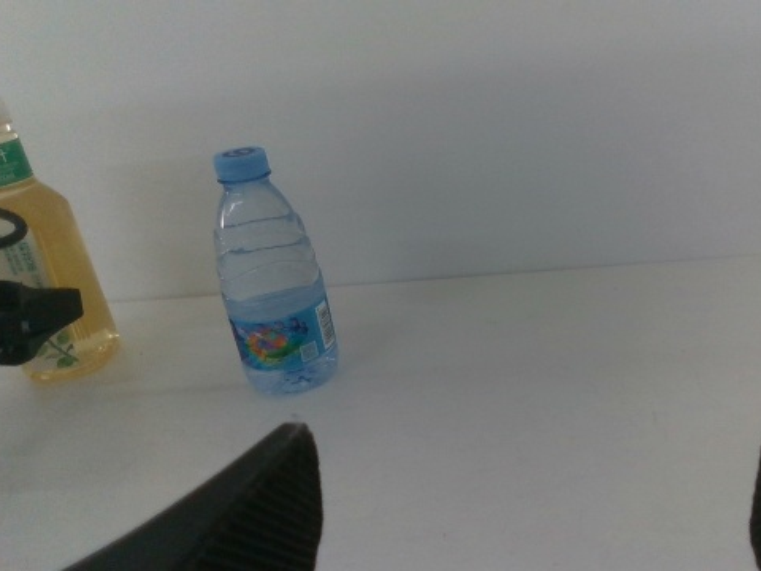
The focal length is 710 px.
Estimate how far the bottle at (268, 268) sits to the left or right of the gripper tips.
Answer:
Left: 15.8 centimetres.
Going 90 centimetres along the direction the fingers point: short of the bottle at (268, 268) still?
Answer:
Nope.
